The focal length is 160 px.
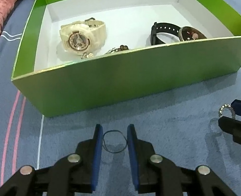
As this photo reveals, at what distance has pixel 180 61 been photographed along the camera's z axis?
13.2cm

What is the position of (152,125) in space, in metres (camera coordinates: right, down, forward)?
(0.032, 0.027, 0.156)

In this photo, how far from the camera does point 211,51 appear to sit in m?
0.13

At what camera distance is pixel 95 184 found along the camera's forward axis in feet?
0.23

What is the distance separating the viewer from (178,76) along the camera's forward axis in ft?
0.50

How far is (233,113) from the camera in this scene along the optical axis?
138mm

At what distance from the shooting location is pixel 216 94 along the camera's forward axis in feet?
0.56

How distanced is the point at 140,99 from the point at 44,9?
21.1cm

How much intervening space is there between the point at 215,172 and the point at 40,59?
0.23 metres

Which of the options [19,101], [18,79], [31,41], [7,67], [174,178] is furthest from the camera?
[7,67]

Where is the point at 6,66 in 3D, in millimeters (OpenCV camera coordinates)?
(-183, -48, 201)

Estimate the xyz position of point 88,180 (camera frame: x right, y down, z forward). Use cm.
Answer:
(-1.5, 4.0, 6.8)

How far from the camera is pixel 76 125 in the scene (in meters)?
0.16

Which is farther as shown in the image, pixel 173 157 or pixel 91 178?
pixel 173 157

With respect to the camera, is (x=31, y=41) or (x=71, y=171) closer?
(x=71, y=171)

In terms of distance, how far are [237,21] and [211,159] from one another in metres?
0.19

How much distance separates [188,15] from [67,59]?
23.7 centimetres

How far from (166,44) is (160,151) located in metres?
0.10

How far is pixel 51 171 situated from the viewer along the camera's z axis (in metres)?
0.07

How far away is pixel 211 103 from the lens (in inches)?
6.52

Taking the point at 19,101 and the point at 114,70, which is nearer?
the point at 114,70

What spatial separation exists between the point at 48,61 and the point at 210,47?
0.20 meters

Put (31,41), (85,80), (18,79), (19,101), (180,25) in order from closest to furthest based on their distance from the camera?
(18,79) < (85,80) < (31,41) < (19,101) < (180,25)
